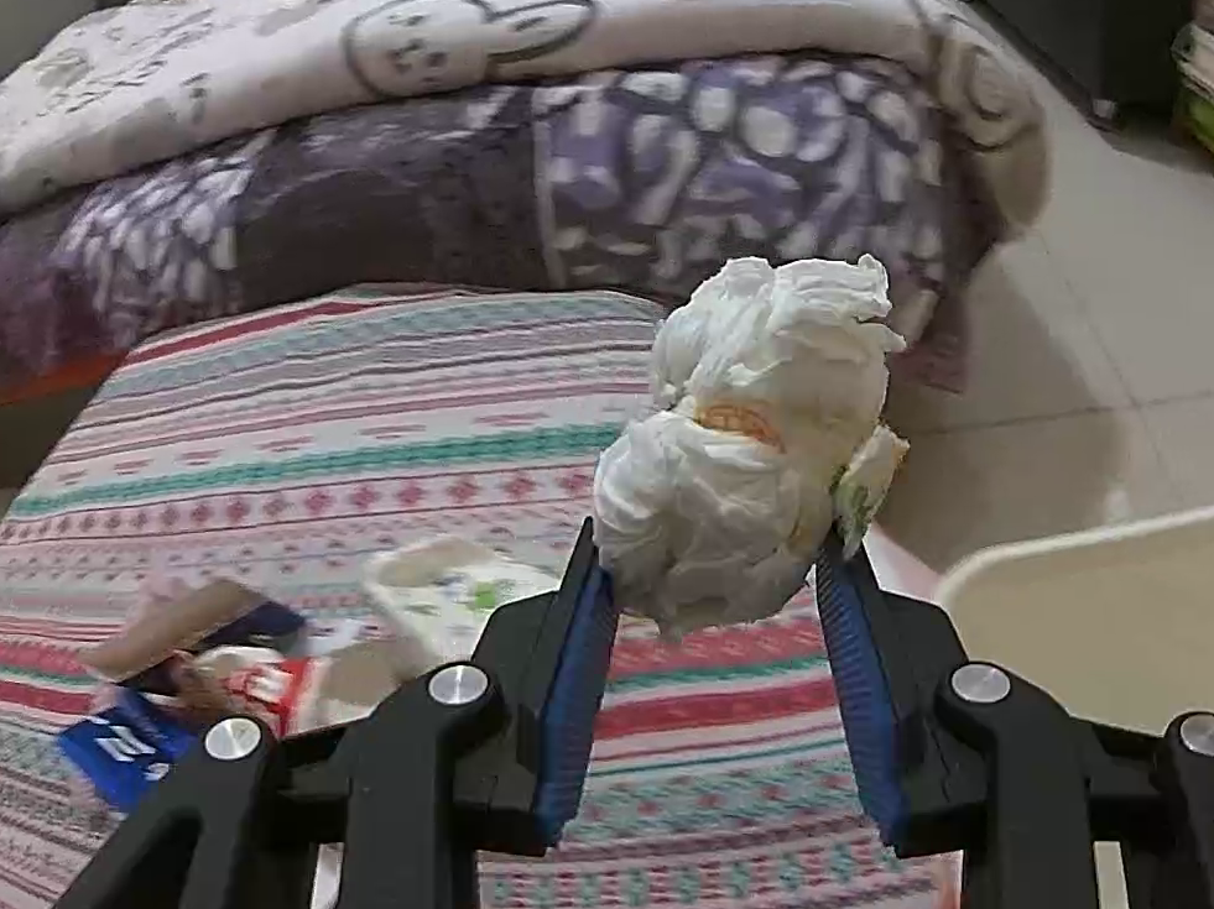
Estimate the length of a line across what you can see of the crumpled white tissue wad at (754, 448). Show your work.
Real size ~ 5.7 cm
Endpoints: (668, 634), (842, 262)
Apparent size = sqrt((842 - 668)**2 + (634 - 262)**2) = 411 px
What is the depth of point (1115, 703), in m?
0.351
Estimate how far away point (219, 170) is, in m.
0.537
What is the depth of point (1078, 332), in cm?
77.1
